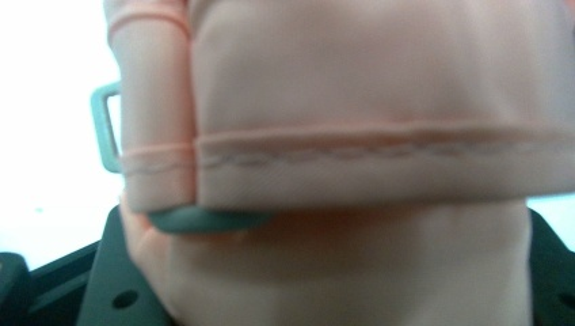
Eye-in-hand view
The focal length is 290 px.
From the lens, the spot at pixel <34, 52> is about 21.7 cm away.
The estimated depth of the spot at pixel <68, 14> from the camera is 22.8 cm.
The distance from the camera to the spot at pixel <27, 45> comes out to 21.8 cm.
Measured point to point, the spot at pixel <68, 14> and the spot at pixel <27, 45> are 3.8 cm apart.
